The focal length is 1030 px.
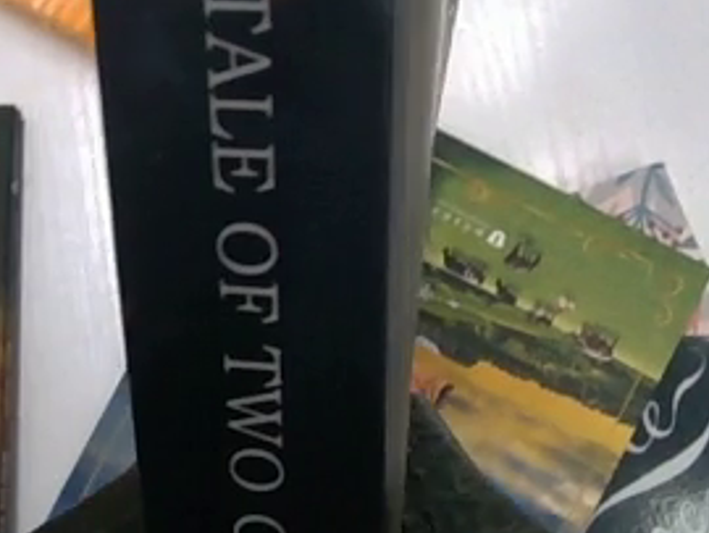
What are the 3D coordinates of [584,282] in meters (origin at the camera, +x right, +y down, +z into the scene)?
(0.069, 0.005, 0.309)

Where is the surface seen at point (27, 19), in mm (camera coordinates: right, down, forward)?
(-114, -86, 360)

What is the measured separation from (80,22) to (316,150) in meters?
0.303

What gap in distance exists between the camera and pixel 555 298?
12.17 inches

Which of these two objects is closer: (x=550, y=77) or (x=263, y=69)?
(x=263, y=69)

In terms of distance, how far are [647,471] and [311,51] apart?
0.918ft

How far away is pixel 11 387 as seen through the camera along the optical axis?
0.326 m

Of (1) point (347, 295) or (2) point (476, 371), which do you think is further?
(2) point (476, 371)

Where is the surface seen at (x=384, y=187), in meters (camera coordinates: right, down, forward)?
(0.002, -0.005, 0.065)

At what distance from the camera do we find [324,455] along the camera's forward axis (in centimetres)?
7.3

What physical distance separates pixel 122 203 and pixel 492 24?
0.321 m

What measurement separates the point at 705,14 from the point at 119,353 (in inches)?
9.50

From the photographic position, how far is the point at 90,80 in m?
0.357

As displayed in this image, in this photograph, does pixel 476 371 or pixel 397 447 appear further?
pixel 476 371

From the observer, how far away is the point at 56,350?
13.20 inches

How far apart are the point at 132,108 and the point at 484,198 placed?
0.841ft

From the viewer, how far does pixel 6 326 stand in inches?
12.89

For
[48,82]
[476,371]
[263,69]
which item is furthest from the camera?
[48,82]

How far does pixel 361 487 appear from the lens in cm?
7.3

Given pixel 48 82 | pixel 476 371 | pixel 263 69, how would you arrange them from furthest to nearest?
pixel 48 82, pixel 476 371, pixel 263 69

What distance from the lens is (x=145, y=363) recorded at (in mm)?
71

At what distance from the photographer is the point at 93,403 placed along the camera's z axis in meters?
0.332

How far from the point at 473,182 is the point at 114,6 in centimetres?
25.9
